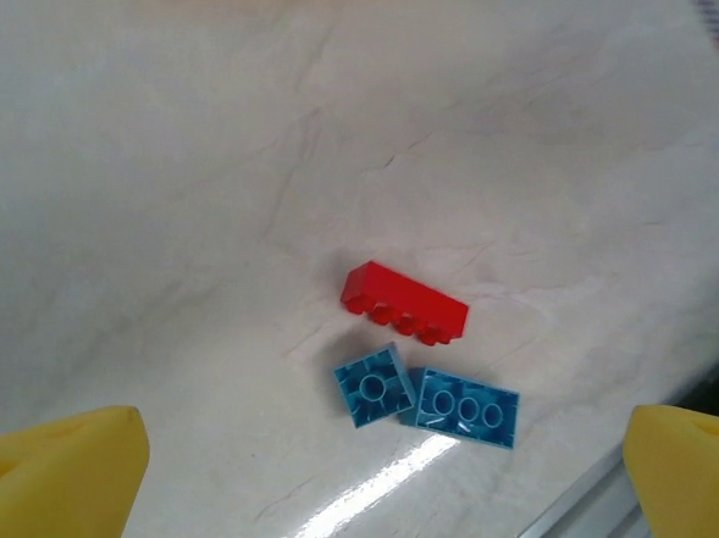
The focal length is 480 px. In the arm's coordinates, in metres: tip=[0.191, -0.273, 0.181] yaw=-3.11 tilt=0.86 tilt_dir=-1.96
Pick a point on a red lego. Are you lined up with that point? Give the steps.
Red lego: pixel (394, 298)
Going straight down, the gripper lands at: (239, 415)
Offset right in the picture ~ 0.069 m
Offset up in the picture ~ 0.057 m
Picture right, in the arm's axes = (cos(yaw), sin(yaw)) = (cos(-3.11), sin(-3.11)) = (-1.000, -0.032)
Picture up, in the arm's axes = (-sin(yaw), cos(yaw)) = (0.032, -1.000)
Move = offset right * picture right + offset up * picture up = 0.069 * (-1.000, -0.032) + 0.057 * (0.032, -1.000) = (-0.067, -0.059) m
Goal = tip + move = (0.191, -0.273) + (-0.067, -0.059) = (0.124, -0.332) m
Length of the move = sqrt((-0.067)**2 + (-0.059)**2) = 0.089 m
Lined up (within 0.02 m)? 0.089 >= 0.02, so no
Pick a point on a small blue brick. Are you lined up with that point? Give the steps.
Small blue brick: pixel (376, 386)
Going straight down, the gripper lands at: (239, 415)
Offset right in the picture ~ 0.063 m
Offset up in the picture ~ 0.014 m
Picture right, in the arm's axes = (cos(yaw), sin(yaw)) = (cos(-3.11), sin(-3.11)) = (-1.000, -0.032)
Picture up, in the arm's axes = (-sin(yaw), cos(yaw)) = (0.032, -1.000)
Move = offset right * picture right + offset up * picture up = 0.063 * (-1.000, -0.032) + 0.014 * (0.032, -1.000) = (-0.063, -0.016) m
Goal = tip + move = (0.191, -0.273) + (-0.063, -0.016) = (0.128, -0.289) m
Length of the move = sqrt((-0.063)**2 + (-0.016)**2) = 0.065 m
Lined up (within 0.02 m)? 0.065 >= 0.02, so no
